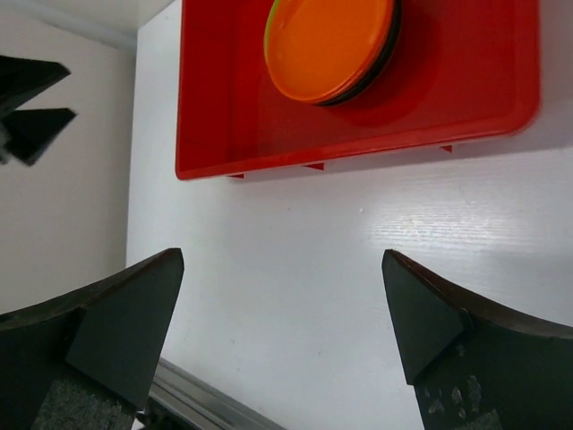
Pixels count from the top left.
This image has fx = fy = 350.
How far into the scene is the point at (235,350), counting from the camera? (in inches) Leave out the unit.
Answer:
20.2
is the point at (115,141) closer than 17 inches to the camera
Answer:
No.
ok so the point at (287,292) and the point at (422,306), which one is further away from the camera in this shot
Answer:
point at (287,292)
Is the point at (82,353) located more distant from the camera compared to the point at (324,319)?
Answer:
No.
Report the depth value at the point at (491,73). (in inches) Leave out the unit.
Answer:
11.9
Kindly provide the distance between the point at (422,306) and the point at (82,353). (in inches) Leave out the unit.
Answer:
3.5
